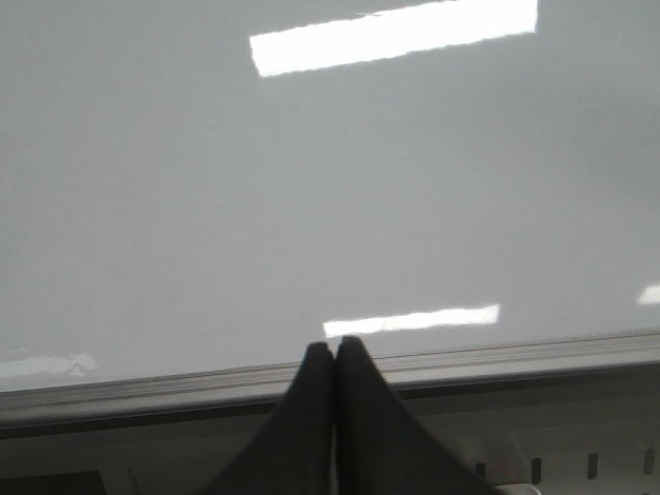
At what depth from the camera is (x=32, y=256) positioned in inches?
13.28

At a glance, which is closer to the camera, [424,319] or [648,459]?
[424,319]

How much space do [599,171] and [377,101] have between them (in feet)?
0.461

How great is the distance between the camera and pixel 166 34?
34.6 centimetres

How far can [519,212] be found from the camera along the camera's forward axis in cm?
31.0

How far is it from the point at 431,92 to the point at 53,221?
0.257 m

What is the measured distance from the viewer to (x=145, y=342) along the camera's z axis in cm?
32.1

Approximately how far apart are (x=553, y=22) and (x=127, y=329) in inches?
12.74

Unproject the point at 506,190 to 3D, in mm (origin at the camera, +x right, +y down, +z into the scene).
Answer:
(107, -35, 312)

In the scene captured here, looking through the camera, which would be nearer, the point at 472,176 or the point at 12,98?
the point at 472,176

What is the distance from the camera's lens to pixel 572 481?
381mm

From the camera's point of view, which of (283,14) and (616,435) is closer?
(283,14)

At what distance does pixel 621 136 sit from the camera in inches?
12.17

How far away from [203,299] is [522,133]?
0.221 m

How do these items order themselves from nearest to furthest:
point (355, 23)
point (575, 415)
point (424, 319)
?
1. point (424, 319)
2. point (355, 23)
3. point (575, 415)

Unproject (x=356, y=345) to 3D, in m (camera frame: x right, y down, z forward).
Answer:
(0.006, 0.021, 0.111)

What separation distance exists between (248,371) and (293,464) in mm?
251

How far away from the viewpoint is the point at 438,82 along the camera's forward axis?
32.1 centimetres

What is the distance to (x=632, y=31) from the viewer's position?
1.022 ft

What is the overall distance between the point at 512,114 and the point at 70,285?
296 mm

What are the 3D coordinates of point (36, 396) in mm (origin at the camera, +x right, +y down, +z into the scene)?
(-179, 91, 321)

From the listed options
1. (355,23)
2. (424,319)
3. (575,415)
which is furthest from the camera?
(575,415)

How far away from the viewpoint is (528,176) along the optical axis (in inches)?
12.27
